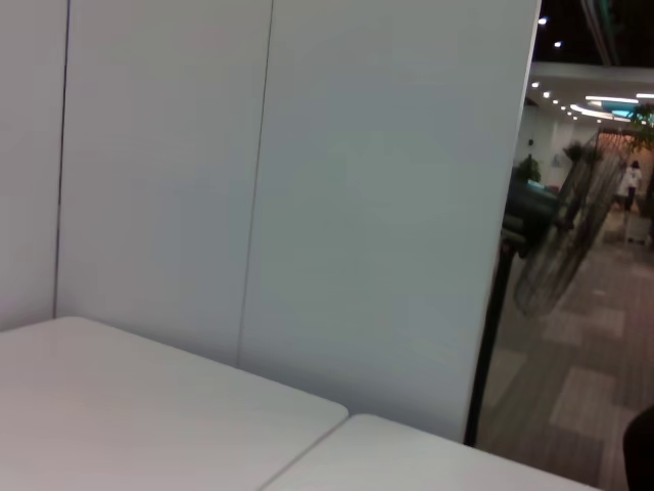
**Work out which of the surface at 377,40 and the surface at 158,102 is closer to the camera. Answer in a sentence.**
Between the surface at 377,40 and the surface at 158,102, the lens is nearest to the surface at 377,40.

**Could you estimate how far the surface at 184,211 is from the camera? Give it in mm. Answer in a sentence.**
The depth of the surface at 184,211 is 1060 mm.

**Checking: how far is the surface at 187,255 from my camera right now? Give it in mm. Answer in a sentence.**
From where the picture was taken, the surface at 187,255 is about 1070 mm away.

